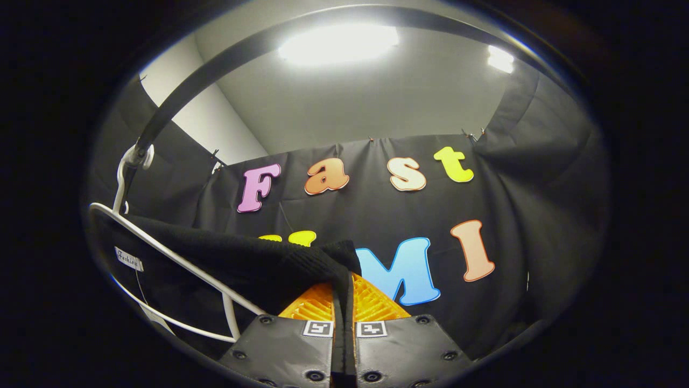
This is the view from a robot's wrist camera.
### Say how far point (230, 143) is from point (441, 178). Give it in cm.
about 216.9 cm

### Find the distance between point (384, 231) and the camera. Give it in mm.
about 651 mm

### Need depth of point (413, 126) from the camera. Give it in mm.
about 2006 mm

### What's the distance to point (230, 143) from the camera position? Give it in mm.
about 1652 mm

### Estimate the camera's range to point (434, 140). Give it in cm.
about 91.4 cm

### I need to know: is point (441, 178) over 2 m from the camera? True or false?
false

